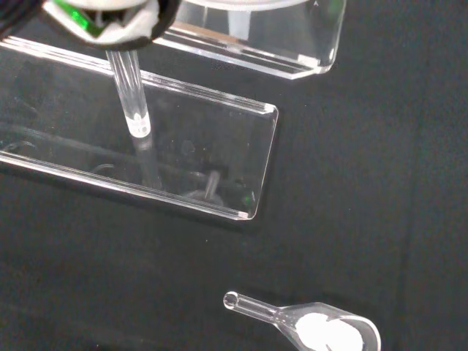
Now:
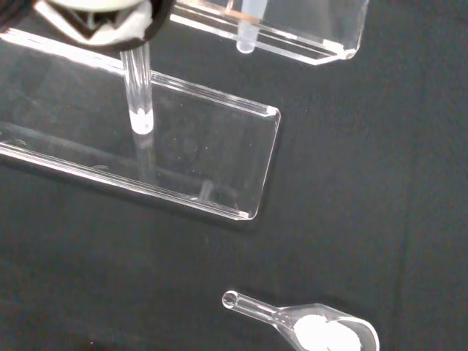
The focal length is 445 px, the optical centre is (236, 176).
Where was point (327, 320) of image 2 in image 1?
[328, 319]
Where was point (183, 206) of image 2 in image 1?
[182, 208]
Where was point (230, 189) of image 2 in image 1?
[229, 189]
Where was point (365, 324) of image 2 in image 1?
[366, 322]
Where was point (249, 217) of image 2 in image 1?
[249, 217]
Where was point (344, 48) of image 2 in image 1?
[319, 63]
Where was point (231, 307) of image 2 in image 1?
[232, 308]
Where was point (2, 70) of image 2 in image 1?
[1, 78]
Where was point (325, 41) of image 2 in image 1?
[300, 57]
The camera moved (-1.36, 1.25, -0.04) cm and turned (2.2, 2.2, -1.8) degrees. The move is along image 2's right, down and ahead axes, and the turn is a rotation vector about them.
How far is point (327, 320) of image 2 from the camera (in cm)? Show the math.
Same point in image 1: (328, 319)
Lens distortion: small
With the camera's turn undone = (328, 319) rotated by (-2.2, -2.2, 1.8) degrees = (307, 340)
Parallax in x = 307 − 327 = -20 px
Pixels from centre = 307 − 236 = 71 px
Depth = (focal length × move right − pixels from centre × move ahead) ÷ parallax = (445 × (-1.36) − 71 × (-0.04)) ÷ (-20) = (-605.2 − (-2.84)) ÷ (-20) = -602.36 ÷ (-20) = 30.1 cm
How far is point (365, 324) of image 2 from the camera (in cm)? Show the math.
Same point in image 1: (366, 322)
Lens distortion: small
With the camera's turn undone = (366, 322) rotated by (-2.2, -2.2, 1.8) degrees = (344, 343)
Parallax in x = 344 − 365 = -21 px
Pixels from centre = 344 − 236 = 108 px
Depth = (focal length × move right − pixels from centre × move ahead) ÷ parallax = (445 × (-1.36) − 108 × (-0.04)) ÷ (-21) = (-605.2 − (-4.32)) ÷ (-21) = -600.88 ÷ (-21) = 28.6 cm
